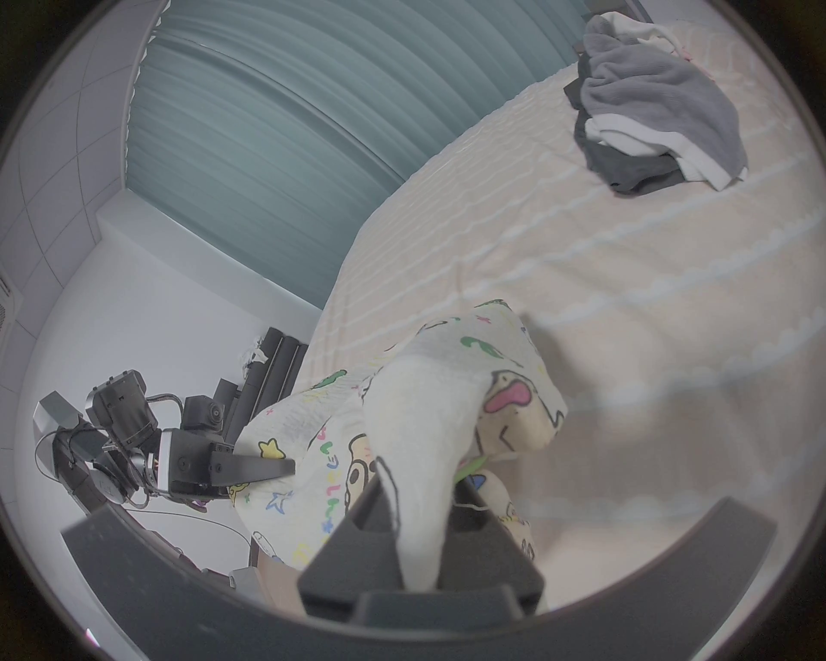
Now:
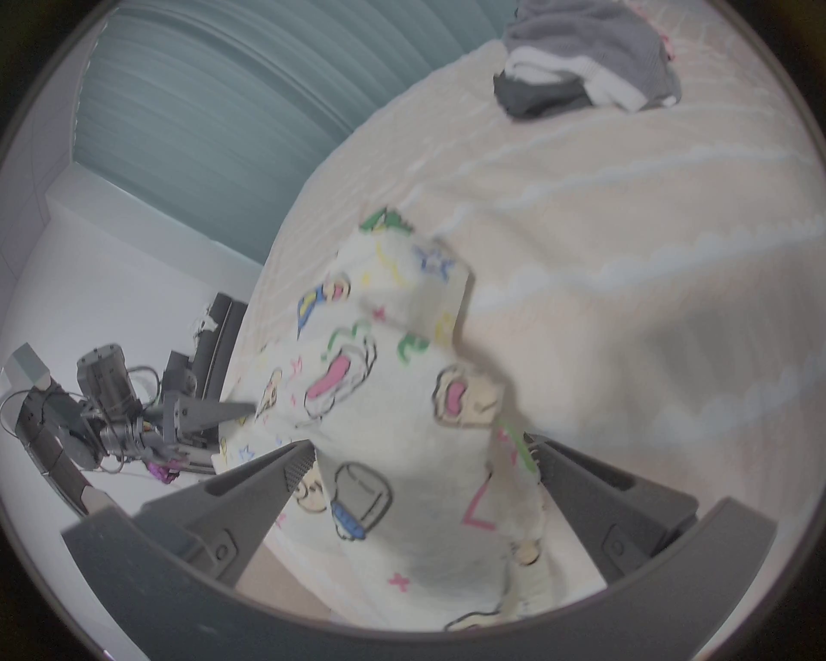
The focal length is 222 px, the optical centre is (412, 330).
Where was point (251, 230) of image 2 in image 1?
[304, 270]
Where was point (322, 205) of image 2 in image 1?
[392, 256]
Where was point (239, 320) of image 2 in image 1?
[291, 358]
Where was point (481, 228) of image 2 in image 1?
[617, 320]
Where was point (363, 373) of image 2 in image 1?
moved
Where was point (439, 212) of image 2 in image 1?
[564, 294]
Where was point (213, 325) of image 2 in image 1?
[264, 358]
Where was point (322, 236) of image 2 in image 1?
[405, 293]
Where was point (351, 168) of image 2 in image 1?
[421, 220]
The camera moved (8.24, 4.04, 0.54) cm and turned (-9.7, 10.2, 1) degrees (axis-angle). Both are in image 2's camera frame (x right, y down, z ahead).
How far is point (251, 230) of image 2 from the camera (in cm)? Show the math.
Match in image 1: (304, 270)
Lens distortion: too large to triangulate
Depth ≈ 163.2 cm
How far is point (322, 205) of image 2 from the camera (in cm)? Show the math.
Match in image 1: (392, 256)
Lens distortion: too large to triangulate
Depth ≈ 51.4 cm
